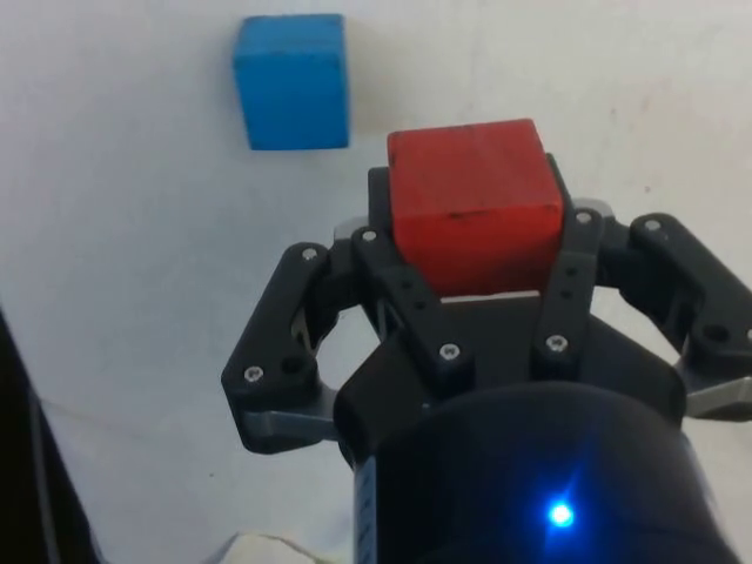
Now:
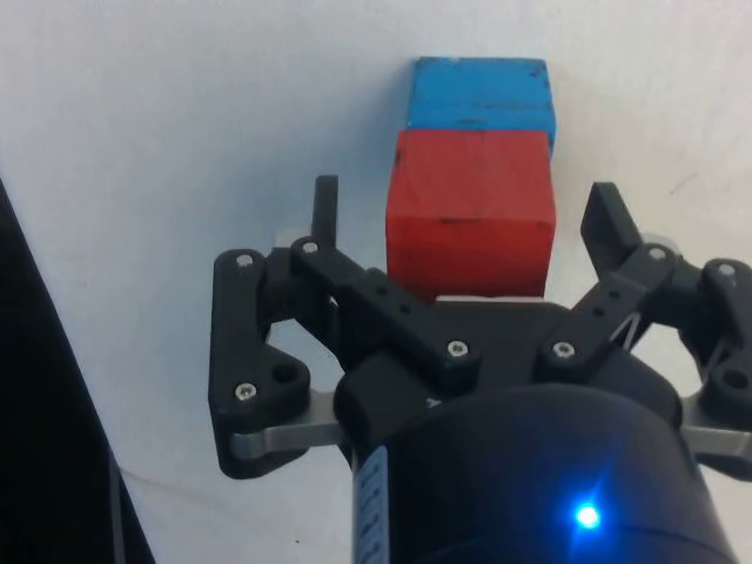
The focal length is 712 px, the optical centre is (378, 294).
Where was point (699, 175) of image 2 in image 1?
[476, 104]
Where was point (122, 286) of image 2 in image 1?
[34, 228]
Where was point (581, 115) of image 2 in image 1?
[380, 59]
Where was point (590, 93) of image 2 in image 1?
[384, 41]
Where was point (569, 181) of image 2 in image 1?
[382, 114]
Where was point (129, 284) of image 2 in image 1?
[40, 226]
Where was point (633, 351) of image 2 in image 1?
hidden
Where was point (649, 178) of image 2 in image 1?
[440, 108]
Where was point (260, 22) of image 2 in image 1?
out of view
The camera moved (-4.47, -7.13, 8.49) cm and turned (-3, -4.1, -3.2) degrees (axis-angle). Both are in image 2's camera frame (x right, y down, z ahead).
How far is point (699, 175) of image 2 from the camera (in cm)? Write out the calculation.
Match in image 1: (476, 104)
Lens distortion: small
With the camera's turn undone = (476, 104) rotated by (3, 4.1, 3.2) degrees = (542, 68)
Parallax in x = 542 − 699 = -157 px
Pixels from centre = 542 − 378 = 164 px
Depth = (focal length × move right − pixels from centre × move ahead) / parallax = (712 × (-4.47) − 164 × 8.49) / (-157) = (-3182.64 − 1392.36) / (-157) = -4575 / (-157) = 29.1 cm
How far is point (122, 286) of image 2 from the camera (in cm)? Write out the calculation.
Match in image 1: (34, 228)
Lens distortion: small
With the camera's turn undone = (34, 228) rotated by (3, 4.1, 3.2) degrees = (98, 176)
Parallax in y = 176 − 286 = -110 px
Pixels from centre = 176 − 294 = -118 px
Depth = (focal length × move down − pixels from centre × move ahead) / parallax = (712 × (-7.13) − (-118) × 8.49) / (-110) = (-5076.56 − (-1001.82)) / (-110) = -4074.74 / (-110) = 37.0 cm
